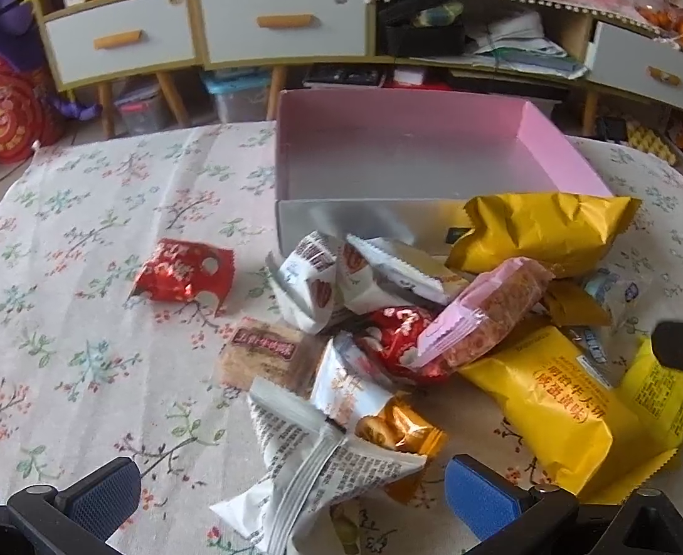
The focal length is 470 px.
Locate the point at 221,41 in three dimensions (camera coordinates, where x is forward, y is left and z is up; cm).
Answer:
(95.4, 25.5, 55.1)

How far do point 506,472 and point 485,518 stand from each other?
0.114 m

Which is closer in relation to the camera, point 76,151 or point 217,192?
point 217,192

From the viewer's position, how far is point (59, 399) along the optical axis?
0.233 metres

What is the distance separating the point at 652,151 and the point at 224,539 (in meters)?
1.485

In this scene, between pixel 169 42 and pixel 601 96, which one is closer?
pixel 169 42

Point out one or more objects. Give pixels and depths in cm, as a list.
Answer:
- counter (43, 291): 29.7 cm
- white newsprint-patterned packet (325, 473): 16.0 cm

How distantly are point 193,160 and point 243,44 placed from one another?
0.704 m

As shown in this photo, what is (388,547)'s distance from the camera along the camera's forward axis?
0.181 metres

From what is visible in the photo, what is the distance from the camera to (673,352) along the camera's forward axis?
0.171 m

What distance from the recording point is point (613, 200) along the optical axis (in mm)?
247

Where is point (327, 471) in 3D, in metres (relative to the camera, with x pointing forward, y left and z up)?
(0.161, 0.004, -0.071)

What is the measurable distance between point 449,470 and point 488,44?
1107mm

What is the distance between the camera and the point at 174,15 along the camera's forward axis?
0.897 metres

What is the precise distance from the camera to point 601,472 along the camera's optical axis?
169 mm

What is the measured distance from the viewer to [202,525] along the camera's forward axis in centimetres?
18.7

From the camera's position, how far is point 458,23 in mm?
945

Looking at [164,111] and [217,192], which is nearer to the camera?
[217,192]
